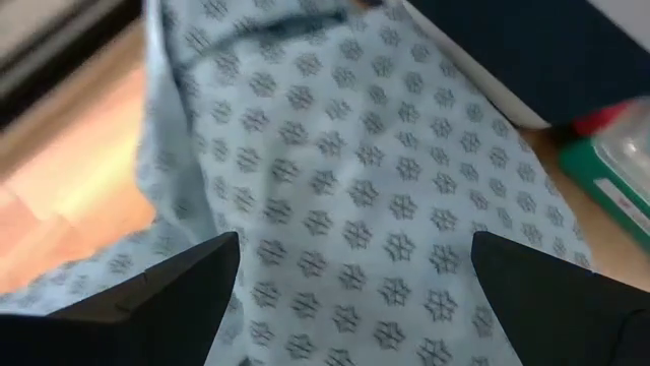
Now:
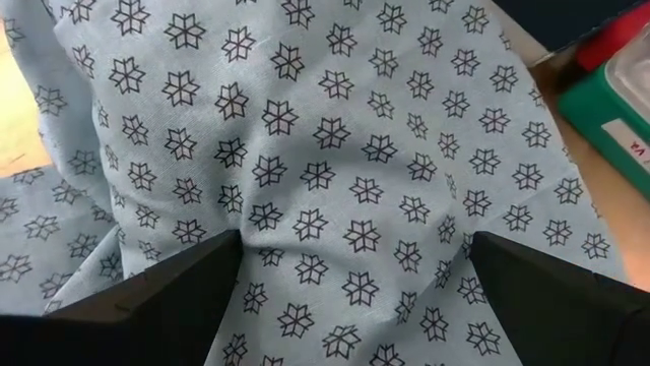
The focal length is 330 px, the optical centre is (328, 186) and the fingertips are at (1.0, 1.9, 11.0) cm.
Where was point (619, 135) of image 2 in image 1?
[607, 190]
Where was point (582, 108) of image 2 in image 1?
[577, 165]
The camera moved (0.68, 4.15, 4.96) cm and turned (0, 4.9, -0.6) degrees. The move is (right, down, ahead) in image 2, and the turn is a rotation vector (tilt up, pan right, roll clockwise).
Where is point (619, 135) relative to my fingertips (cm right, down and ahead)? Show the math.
Match in image 1: (607, 190)
Lens distortion: small
Without the rotation = (607, 190) rotated by (0, -4.9, 0.6) degrees = (562, 192)
Disparity in x = 562 - 619 = -57 px
Pixels from centre = 562 - 328 = 234 px
Depth = (focal length * move right - pixels from centre * move ahead) / disparity = (330 * 0.68 - 234 * 4.96) / (-57) = (224.4 - 1160.64) / (-57) = -936.24 / (-57) = 16.4 cm
Right of the camera: about 14.7 cm
Down from the camera: about -2.5 cm
From the fingertips = (right, down, depth) - fingertips = (14.7, -2.5, 16.4) - (1.0, 1.9, 11.0) = (13.7, -4.4, 5.4) cm
Between the fingers? no
